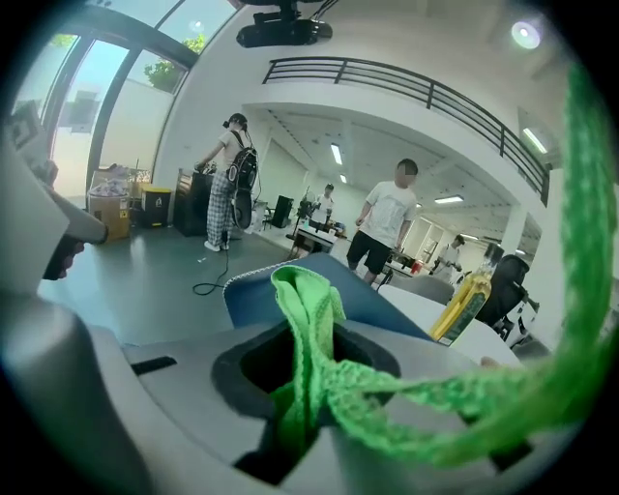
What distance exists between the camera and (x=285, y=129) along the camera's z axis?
128.70 inches

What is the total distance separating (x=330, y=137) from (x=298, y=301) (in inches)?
156.73

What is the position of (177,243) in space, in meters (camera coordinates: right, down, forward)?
(-1.516, -0.025, 1.379)

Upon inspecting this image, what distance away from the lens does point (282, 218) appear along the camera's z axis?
4.615 m

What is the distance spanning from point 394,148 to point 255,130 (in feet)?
9.671

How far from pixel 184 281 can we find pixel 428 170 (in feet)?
13.852

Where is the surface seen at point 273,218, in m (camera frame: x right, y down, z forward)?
(-1.102, -0.897, 4.662)

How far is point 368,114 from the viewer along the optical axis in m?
1.492

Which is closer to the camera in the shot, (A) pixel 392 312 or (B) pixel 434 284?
(A) pixel 392 312

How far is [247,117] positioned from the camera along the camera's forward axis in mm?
2242

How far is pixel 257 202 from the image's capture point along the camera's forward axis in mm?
3187

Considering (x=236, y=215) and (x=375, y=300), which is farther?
(x=236, y=215)

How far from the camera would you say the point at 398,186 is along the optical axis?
4.182 ft

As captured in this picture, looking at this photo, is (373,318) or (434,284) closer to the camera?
(373,318)

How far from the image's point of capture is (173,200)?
5.155ft

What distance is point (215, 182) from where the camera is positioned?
1.282 metres

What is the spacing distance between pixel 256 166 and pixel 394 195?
1.483 m

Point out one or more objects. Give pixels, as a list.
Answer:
- cloth (304, 318)
- yellow bottle (462, 307)
